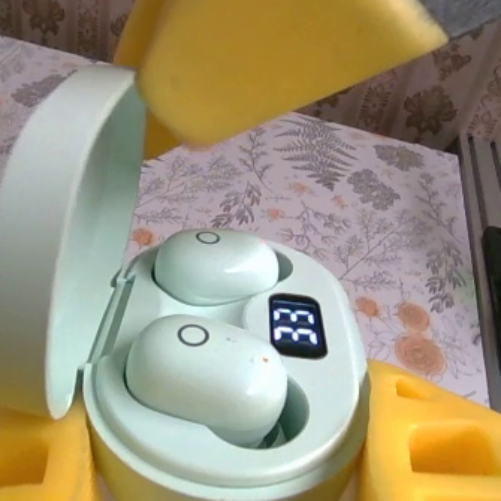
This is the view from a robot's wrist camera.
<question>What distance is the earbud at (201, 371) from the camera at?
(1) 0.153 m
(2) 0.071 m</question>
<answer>2</answer>
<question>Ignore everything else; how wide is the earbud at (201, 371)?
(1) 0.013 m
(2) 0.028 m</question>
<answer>1</answer>
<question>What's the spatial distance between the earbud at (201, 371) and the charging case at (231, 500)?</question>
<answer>0.014 m.</answer>
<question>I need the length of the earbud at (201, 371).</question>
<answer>0.020 m.</answer>
